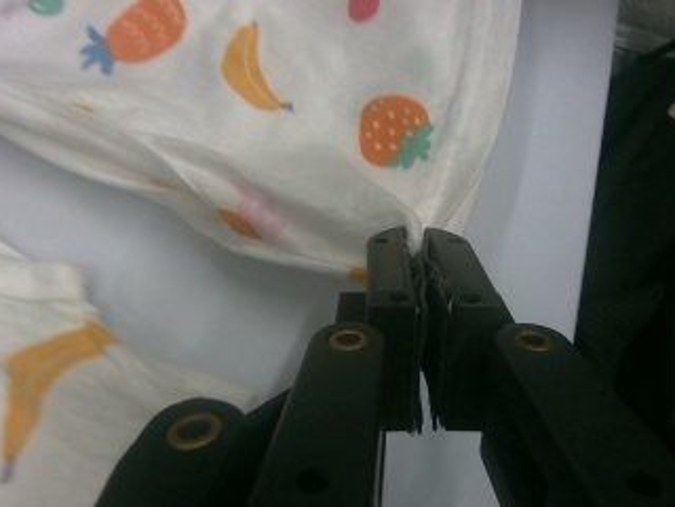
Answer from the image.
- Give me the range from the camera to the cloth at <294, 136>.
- around 0.135 m
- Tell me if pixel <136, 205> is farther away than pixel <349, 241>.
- yes
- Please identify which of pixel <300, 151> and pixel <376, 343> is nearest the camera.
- pixel <376, 343>
